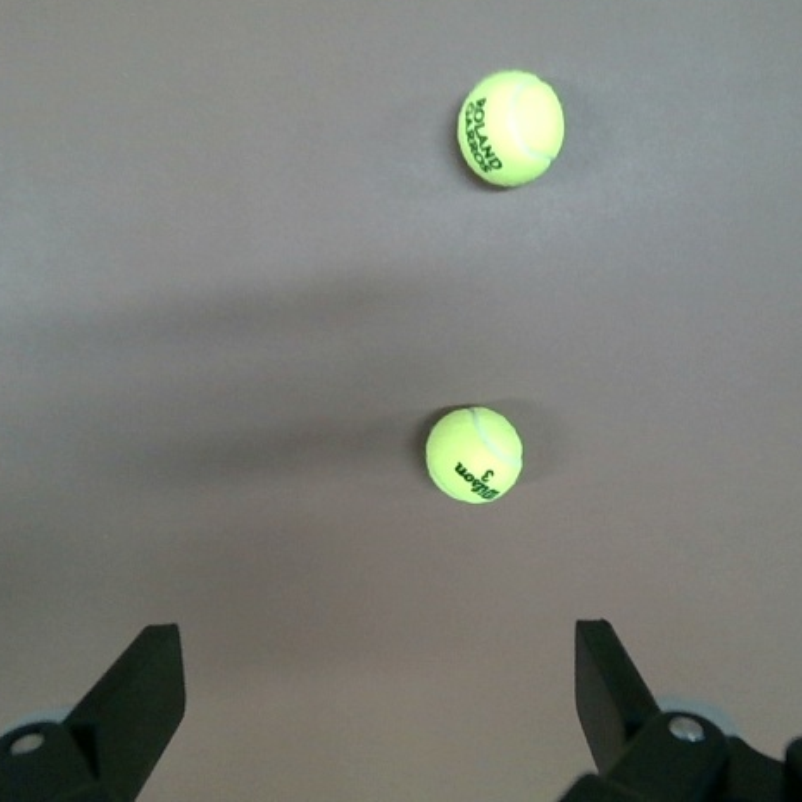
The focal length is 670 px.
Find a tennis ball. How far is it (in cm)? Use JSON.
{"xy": [509, 121], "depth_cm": 39.9}
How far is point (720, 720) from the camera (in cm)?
55.8
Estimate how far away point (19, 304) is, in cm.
48.8
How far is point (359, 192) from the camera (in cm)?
46.7
